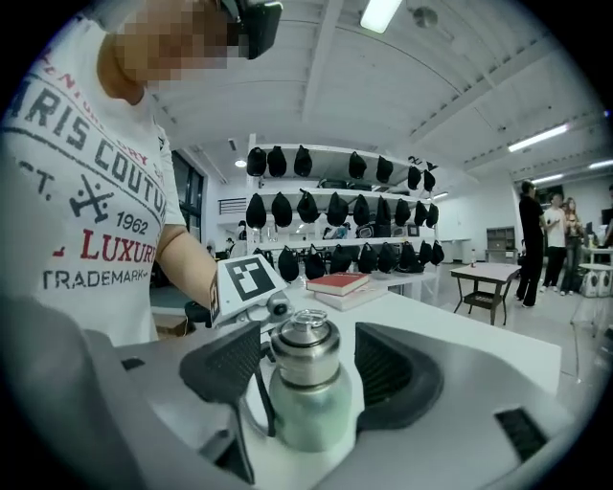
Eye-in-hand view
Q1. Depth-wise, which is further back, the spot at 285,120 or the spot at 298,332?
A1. the spot at 285,120

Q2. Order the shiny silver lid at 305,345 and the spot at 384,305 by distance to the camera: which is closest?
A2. the shiny silver lid at 305,345

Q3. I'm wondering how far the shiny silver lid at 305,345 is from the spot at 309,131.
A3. 92 in

